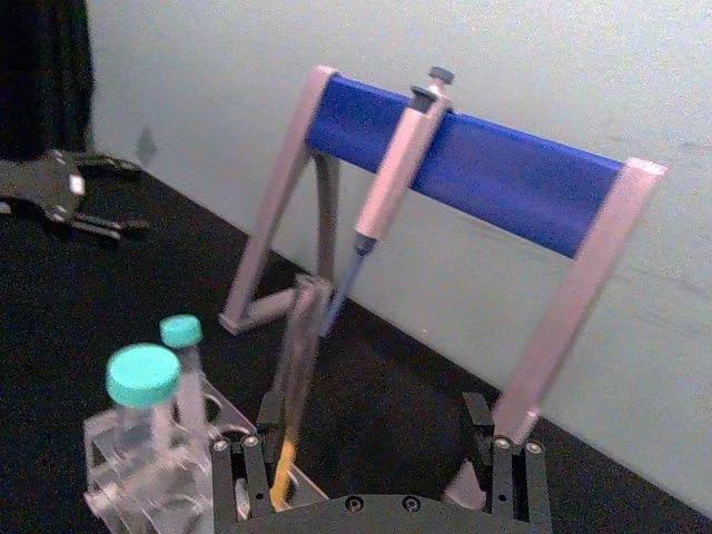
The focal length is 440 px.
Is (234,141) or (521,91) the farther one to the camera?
(234,141)

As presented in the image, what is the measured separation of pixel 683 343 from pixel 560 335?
0.546 ft

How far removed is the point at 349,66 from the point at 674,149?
0.337 metres

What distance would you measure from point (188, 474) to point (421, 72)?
41.9 cm

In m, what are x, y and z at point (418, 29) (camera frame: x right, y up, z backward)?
(0.067, 0.244, -0.447)

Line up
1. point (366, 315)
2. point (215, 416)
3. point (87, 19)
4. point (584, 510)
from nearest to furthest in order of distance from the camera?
point (215, 416), point (584, 510), point (366, 315), point (87, 19)

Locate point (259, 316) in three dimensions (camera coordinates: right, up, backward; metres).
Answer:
(-0.103, -0.054, -0.483)

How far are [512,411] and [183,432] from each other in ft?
0.729

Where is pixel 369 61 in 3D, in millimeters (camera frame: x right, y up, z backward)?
(19, 231, -490)

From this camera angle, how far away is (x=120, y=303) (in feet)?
1.529

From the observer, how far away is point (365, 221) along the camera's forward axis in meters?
0.343

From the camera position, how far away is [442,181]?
1.116 feet

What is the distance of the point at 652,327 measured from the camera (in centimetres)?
38.3

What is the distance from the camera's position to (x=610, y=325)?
40.3 cm

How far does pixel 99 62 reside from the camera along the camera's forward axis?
0.838 meters

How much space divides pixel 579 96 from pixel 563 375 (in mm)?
265

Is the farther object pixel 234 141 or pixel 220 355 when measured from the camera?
pixel 234 141

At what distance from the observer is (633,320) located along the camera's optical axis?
390 millimetres

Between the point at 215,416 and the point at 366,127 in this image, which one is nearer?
the point at 215,416

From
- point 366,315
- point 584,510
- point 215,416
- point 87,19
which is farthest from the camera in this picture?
point 87,19

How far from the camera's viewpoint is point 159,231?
0.629m

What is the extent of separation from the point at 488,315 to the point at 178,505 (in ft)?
1.142

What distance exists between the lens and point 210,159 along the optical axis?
0.707m
